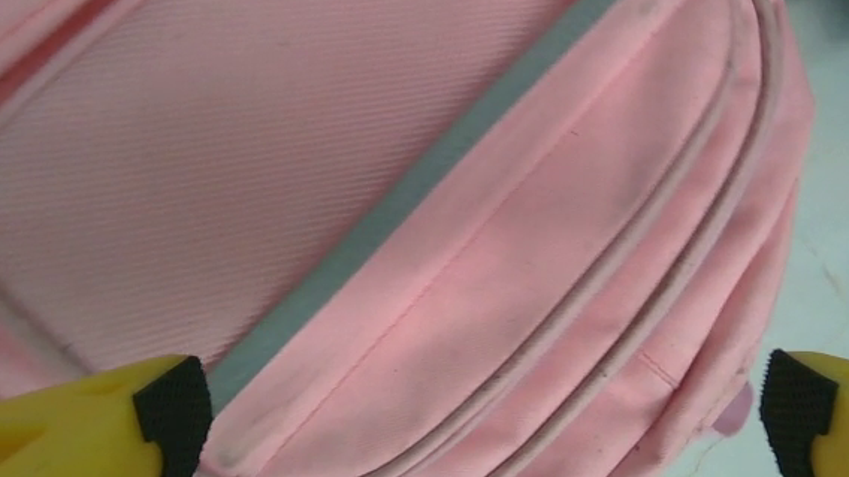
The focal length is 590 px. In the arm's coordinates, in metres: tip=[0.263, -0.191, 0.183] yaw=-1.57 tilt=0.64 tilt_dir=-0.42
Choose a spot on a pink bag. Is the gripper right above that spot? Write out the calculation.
Pink bag: at (420, 135)
Going straight down, the gripper lands at: (408, 324)
Error right in the image: about 0.004 m
Error up in the image: about 0.054 m
Image right, in the arm's axes = (cos(yaw), sin(yaw)) = (cos(-1.57), sin(-1.57)) = (0.001, -1.000)
Image up, in the arm's axes = (-sin(yaw), cos(yaw)) = (1.000, 0.001)
Move = error right * image right + error up * image up = 0.004 * (0.001, -1.000) + 0.054 * (1.000, 0.001) = (0.054, -0.004) m
New position = tip + move = (0.263, -0.191) + (0.054, -0.004) = (0.317, -0.195) m
Distance to move = sqrt(0.054^2 + (-0.004)^2) = 0.054 m
Lined up (within 0.02 m)? 0.054 >= 0.02, so no
